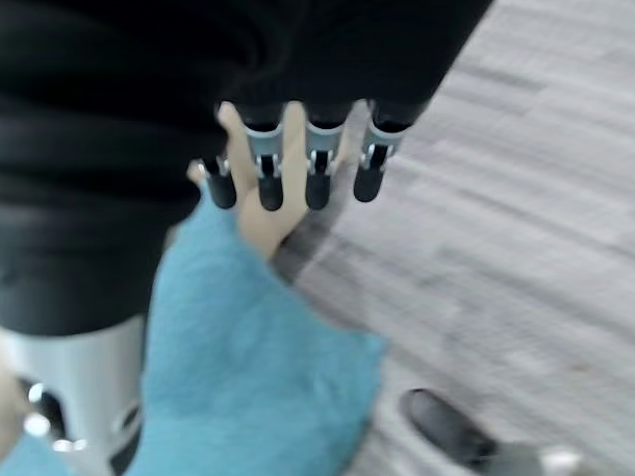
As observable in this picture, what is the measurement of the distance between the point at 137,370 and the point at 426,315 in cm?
62.9

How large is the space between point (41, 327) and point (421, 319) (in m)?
0.64

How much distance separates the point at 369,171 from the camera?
15.7cm

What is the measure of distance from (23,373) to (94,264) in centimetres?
2.5

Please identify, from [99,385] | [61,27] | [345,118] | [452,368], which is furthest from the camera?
[452,368]

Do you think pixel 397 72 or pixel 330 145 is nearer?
pixel 397 72

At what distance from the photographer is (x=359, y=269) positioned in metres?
0.70

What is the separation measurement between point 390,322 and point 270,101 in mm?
596

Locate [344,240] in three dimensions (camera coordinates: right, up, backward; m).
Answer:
(0.060, -0.005, -0.750)

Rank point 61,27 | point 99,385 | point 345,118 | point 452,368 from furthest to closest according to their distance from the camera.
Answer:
point 452,368 > point 345,118 > point 99,385 > point 61,27

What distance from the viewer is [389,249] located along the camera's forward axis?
2.358ft

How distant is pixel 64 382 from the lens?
0.184ft

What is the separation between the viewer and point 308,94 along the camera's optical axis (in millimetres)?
86

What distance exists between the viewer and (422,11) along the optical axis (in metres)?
0.07

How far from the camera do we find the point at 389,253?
712mm

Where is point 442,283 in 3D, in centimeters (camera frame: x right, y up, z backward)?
(24.6, -9.1, -66.2)

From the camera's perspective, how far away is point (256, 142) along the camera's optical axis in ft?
0.51

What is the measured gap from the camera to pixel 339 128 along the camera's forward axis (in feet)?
0.50

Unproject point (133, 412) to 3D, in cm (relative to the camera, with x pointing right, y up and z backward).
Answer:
(-4.0, -3.8, -6.8)

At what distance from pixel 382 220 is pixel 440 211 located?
0.409ft

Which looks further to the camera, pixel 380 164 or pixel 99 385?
pixel 380 164

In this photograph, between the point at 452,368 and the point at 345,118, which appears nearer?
the point at 345,118
